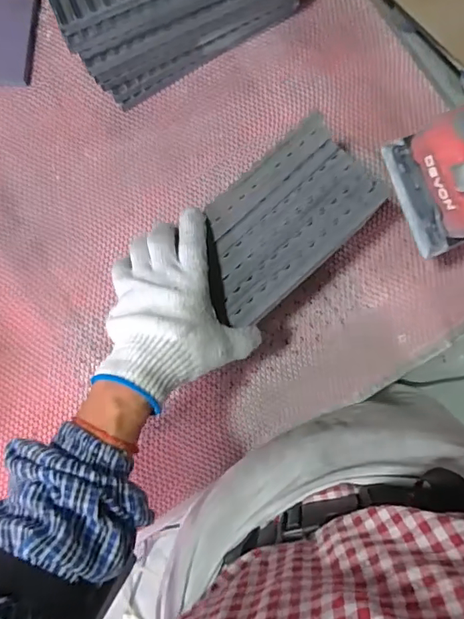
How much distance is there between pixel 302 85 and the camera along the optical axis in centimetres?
58.1

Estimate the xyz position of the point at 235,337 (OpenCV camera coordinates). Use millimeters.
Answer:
(3, 24, 420)

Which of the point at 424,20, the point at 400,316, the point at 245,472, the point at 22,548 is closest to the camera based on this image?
the point at 22,548

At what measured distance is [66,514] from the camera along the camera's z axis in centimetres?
31.2

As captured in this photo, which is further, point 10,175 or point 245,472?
point 10,175

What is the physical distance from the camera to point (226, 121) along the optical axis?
581 mm

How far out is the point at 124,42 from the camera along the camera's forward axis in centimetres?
50.9

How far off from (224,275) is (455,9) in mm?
1167

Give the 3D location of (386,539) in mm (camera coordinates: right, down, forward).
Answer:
(77, 115, 247)

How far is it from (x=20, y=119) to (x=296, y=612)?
1.949 feet

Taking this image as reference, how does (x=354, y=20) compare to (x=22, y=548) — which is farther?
(x=354, y=20)

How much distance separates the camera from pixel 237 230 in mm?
447

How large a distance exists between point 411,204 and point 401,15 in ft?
3.459

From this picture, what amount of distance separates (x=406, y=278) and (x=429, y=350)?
0.273ft

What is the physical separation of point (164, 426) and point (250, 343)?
0.585 feet

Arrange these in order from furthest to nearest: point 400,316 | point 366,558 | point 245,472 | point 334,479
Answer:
point 400,316 > point 245,472 > point 334,479 > point 366,558

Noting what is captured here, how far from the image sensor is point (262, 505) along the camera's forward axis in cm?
35.9

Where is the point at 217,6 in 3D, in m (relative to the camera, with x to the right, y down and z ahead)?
(-0.016, -0.321, 0.513)

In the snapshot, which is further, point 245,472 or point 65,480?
point 245,472

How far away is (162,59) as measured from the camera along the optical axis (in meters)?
0.548

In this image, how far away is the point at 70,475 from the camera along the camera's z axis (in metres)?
0.313

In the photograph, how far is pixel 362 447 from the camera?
1.237 feet

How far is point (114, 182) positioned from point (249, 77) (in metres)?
0.206
